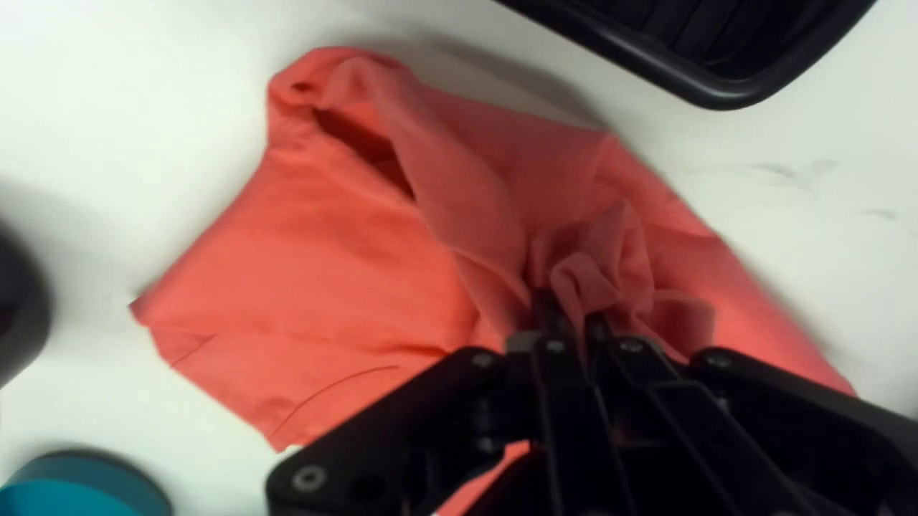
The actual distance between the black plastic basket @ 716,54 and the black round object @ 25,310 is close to 36.6 centimeters.
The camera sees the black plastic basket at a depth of 23.3 centimeters.
